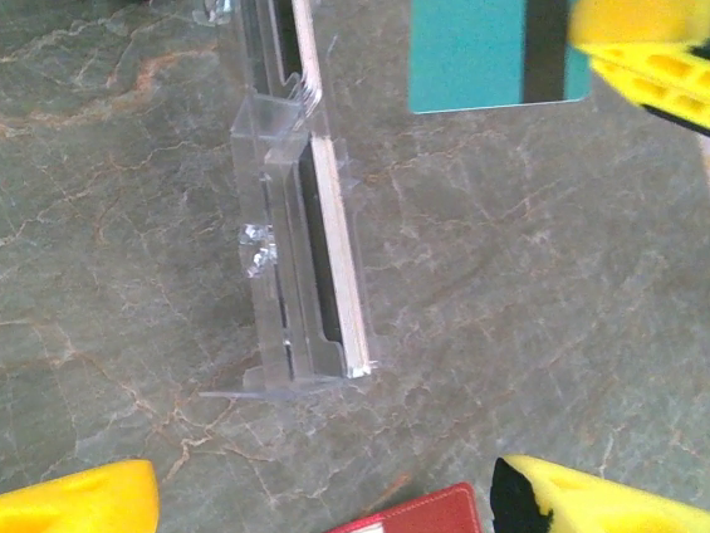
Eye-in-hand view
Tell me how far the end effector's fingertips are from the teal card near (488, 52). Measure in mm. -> 137
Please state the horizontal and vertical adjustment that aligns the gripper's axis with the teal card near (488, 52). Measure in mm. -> right: 51, then up: 75
